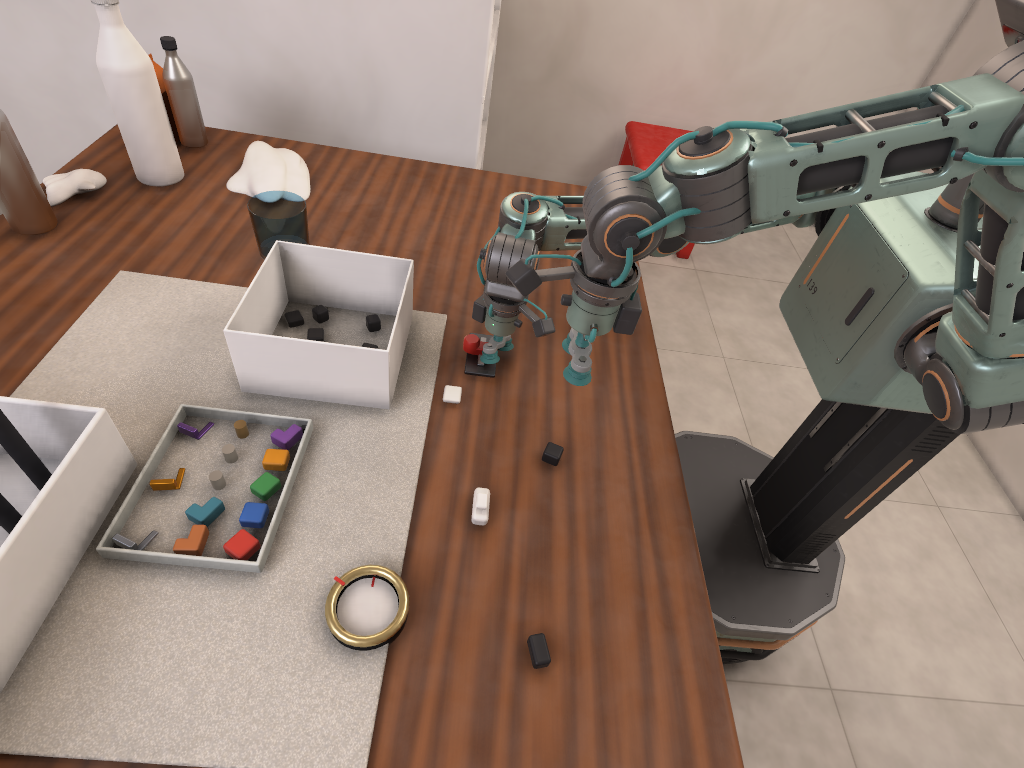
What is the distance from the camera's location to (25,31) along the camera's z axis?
4.999 feet

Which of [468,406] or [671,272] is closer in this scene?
[468,406]

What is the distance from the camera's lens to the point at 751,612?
1.245 meters

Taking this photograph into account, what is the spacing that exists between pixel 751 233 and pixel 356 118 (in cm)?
216.2

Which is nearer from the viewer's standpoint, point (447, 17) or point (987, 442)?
point (447, 17)

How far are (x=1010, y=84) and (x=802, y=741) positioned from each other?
1.416 metres

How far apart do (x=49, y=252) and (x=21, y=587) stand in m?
0.699

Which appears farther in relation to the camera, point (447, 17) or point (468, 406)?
point (447, 17)

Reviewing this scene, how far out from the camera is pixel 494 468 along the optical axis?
2.688ft

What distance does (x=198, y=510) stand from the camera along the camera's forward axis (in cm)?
68.1

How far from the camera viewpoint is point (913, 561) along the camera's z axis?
1.707 metres

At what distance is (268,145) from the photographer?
128.8 cm

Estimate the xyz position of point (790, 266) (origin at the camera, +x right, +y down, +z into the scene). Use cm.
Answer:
(138.2, -58.3, 279.6)

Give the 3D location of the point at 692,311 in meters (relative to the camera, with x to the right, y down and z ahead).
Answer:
(0.775, -0.311, 2.417)

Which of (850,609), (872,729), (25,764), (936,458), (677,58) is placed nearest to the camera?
(25,764)

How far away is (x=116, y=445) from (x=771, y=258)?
2870mm

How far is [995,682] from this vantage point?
148.4 centimetres

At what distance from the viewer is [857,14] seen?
7.874 feet

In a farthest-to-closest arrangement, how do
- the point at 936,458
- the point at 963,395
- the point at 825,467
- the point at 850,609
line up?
1. the point at 936,458
2. the point at 850,609
3. the point at 825,467
4. the point at 963,395

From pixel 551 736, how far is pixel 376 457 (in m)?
0.407

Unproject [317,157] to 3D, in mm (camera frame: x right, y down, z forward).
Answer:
(-470, -547, 1360)

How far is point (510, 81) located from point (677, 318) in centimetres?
136.9

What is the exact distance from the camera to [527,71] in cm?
260.6
